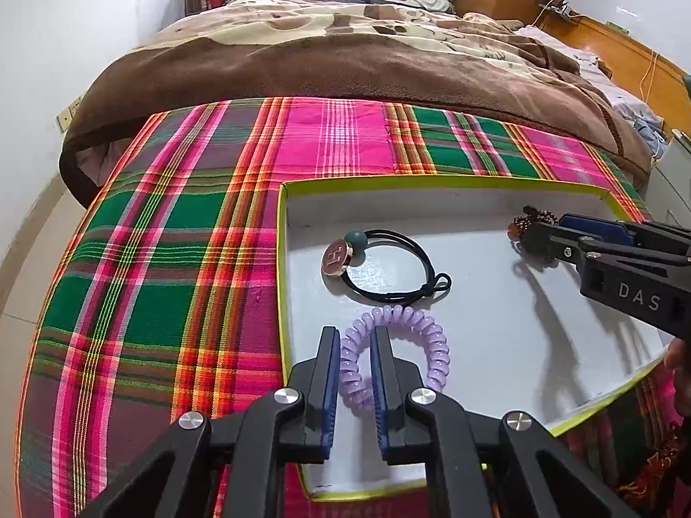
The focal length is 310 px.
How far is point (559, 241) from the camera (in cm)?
15.2
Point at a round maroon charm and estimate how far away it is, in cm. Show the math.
Pixel: (337, 255)
Edge pixels: (329, 276), (344, 240)
Size in pixels = sqrt((344 - 329)^2 + (276 - 240)^2) = 39 px
True size: about 2.0 cm
Depth = focal length * true size / size in pixels = 310 * 2.0 / 39 = 15.9 cm
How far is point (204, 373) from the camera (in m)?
0.12
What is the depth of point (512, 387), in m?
0.13
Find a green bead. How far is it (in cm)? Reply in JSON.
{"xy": [354, 237], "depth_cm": 17.0}
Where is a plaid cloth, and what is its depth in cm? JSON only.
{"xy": [157, 324], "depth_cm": 13.5}
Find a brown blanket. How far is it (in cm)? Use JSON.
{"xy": [250, 48], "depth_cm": 54.1}
